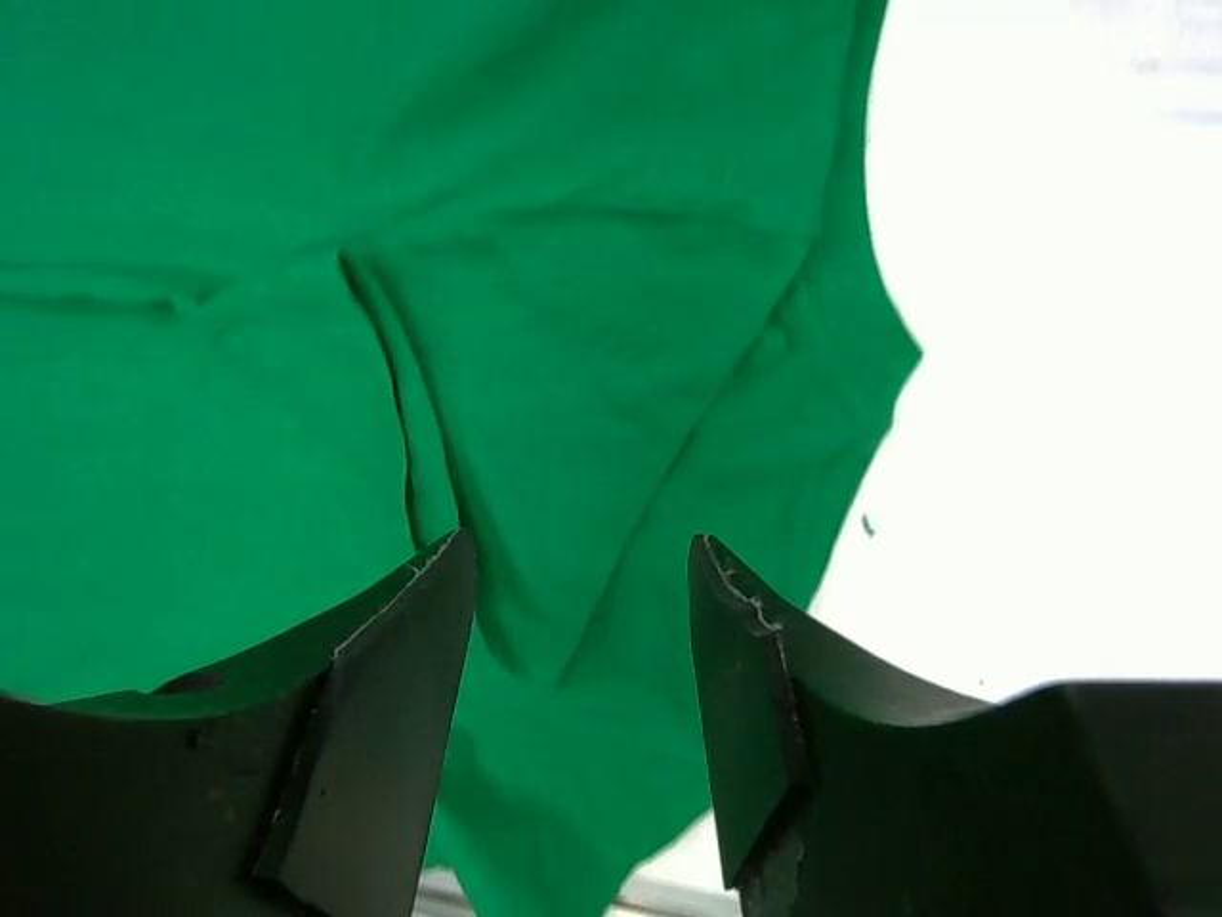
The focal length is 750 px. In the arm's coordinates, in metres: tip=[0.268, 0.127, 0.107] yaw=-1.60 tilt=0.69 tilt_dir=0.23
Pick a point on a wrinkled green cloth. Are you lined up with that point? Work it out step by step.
Wrinkled green cloth: pixel (573, 383)
Where the gripper would land if lowered straight down: (650, 461)
Gap right in the picture ≈ -0.025 m
Gap up in the picture ≈ 0.024 m
Picture right, in the arm's axes = (cos(yaw), sin(yaw)) = (cos(-1.60), sin(-1.60)) = (-0.029, -1.000)
Picture up, in the arm's axes = (-sin(yaw), cos(yaw)) = (1.000, -0.029)
Move = gap right × picture right + gap up × picture up = -0.025 × (-0.029, -1.000) + 0.024 × (1.000, -0.029) = (0.025, 0.024) m
Goal = tip + move = (0.268, 0.127) + (0.025, 0.024) = (0.293, 0.151) m
Distance to move = √(0.025² + 0.024²) = 0.035 m
Lined up (within 0.02 m)? 0.035 ≥ 0.02, so no
